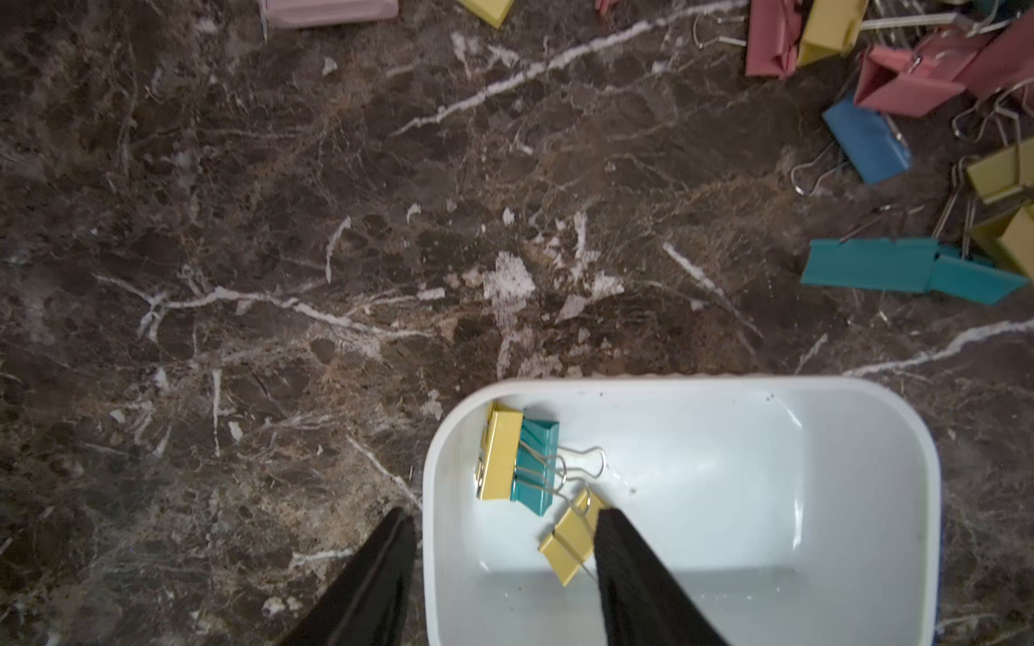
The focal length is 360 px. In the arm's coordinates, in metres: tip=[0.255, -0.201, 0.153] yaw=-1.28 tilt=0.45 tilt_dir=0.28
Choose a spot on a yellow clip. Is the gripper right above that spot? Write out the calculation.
Yellow clip: at (571, 539)
Where the gripper would land: (504, 408)
Gap right in the image ≈ 0.041 m
Gap up in the image ≈ -0.080 m
Image right, in the arm's axes = (cos(yaw), sin(yaw)) = (cos(-1.28), sin(-1.28)) = (0.287, -0.958)
Image up, in the arm's axes = (-sin(yaw), cos(yaw)) = (0.958, 0.287)
Move = gap right · image right + gap up · image up = 0.041 · (0.287, -0.958) + (-0.080) · (0.958, 0.287) = (-0.065, -0.062) m
Goal = tip + move = (0.255, -0.201) + (-0.065, -0.062) = (0.190, -0.263) m
Length of the move = √((-0.065)² + (-0.062)²) = 0.090 m
Lined up (within 0.02 m)? 0.090 ≥ 0.02, so no
